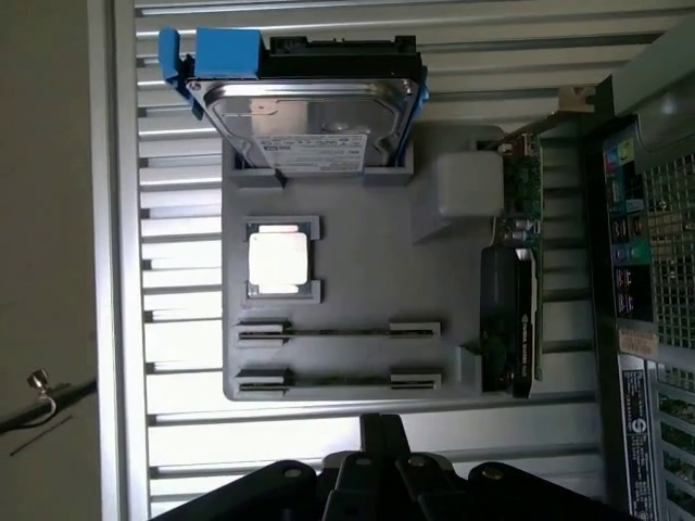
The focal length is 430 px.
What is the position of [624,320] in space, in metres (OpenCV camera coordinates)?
(0.199, 0.039, 0.303)

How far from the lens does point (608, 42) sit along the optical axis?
0.339 m

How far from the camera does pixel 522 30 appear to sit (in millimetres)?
341

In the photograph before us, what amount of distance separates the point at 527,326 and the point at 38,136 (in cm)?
146.7

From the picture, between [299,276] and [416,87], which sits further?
[299,276]

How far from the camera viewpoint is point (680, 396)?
11.01 inches

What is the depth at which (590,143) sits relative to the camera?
31.8cm

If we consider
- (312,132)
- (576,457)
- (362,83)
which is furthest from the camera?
(576,457)

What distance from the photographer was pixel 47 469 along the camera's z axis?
121.2 cm

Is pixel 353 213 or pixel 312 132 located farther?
pixel 353 213

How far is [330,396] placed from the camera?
1.035ft

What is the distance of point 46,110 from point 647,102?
148.6cm

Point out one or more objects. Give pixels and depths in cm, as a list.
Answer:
- square silver processor chip (278, 261): 30.8 cm
- open grey computer case (652, 270): 27.3 cm
- slatted metal worktop (326, 433): 32.6 cm
- blue carrier (310, 109): 19.5 cm
- grey plastic parts tray (358, 270): 32.1 cm
- black cooler (510, 315): 25.4 cm

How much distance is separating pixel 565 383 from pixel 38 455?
145.0 centimetres

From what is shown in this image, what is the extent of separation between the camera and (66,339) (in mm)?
1205

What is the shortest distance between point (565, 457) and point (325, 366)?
0.199m

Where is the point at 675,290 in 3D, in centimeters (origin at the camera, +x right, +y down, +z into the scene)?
(19.8, 1.5, 25.4)

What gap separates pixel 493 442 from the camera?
327 mm
